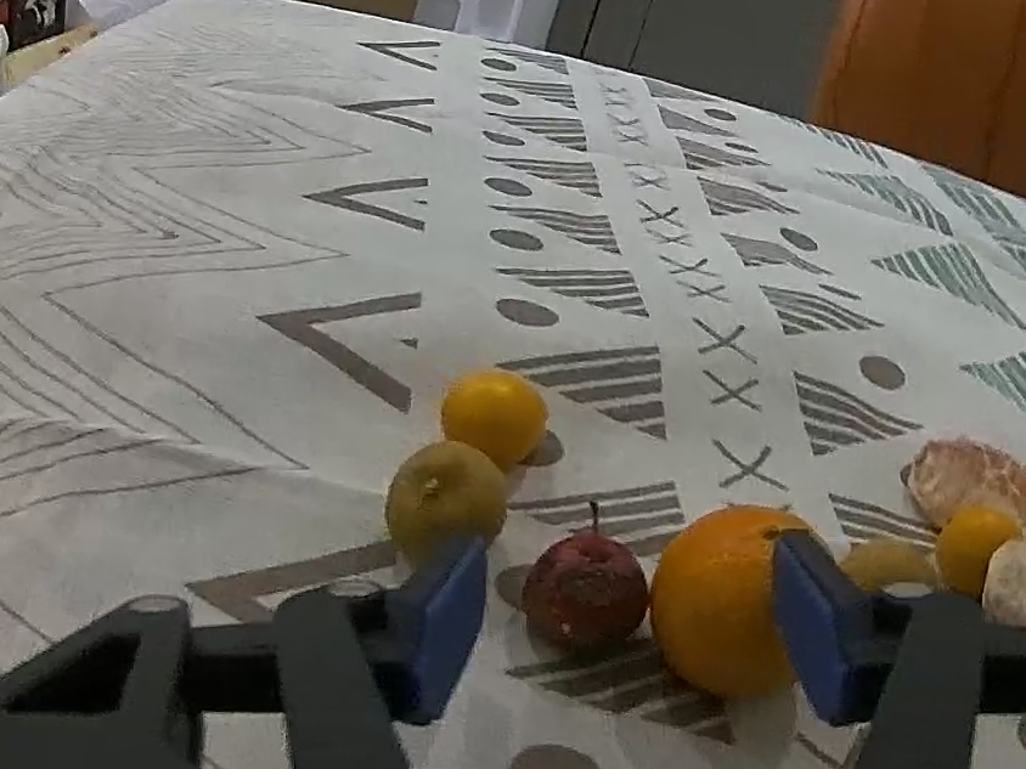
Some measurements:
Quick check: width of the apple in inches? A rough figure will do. 1 inch
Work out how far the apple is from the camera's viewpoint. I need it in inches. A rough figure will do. 7 inches
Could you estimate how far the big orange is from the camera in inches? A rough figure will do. 7 inches
